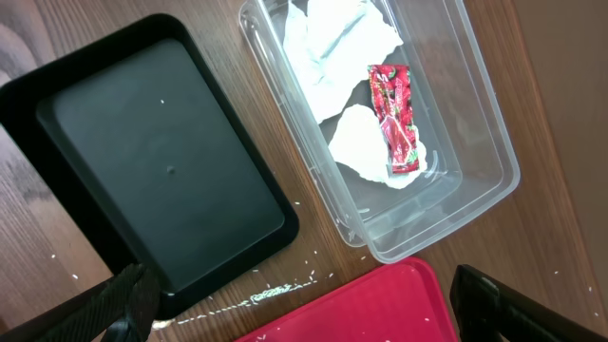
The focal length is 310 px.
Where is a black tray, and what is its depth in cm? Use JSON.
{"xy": [119, 119], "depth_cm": 32.8}
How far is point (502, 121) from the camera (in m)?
0.318
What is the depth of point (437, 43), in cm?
34.9
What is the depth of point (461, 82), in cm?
34.1
